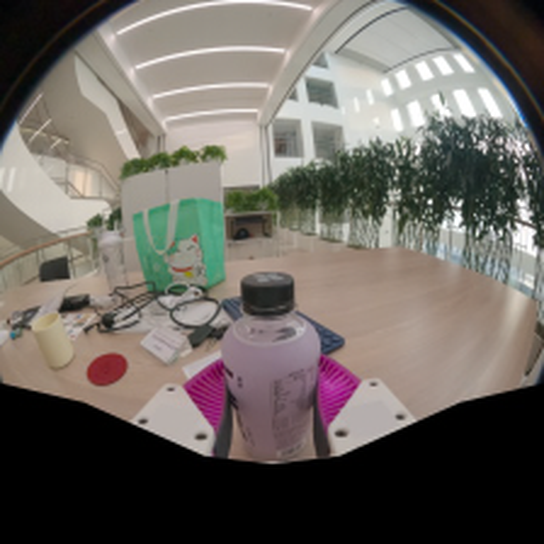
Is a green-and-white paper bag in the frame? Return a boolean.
true
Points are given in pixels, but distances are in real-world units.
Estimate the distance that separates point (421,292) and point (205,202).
The distance separating point (421,292) and point (205,202) is roughly 66.9 centimetres.
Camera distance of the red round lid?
Looking through the camera, the red round lid is about 23.6 centimetres away.
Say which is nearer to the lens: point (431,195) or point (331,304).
Comparing how far point (431,195) and point (331,304) are from the camera, the nearer is point (331,304).
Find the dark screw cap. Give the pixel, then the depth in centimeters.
(268,292), 9.6 centimetres
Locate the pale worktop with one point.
(414,304)
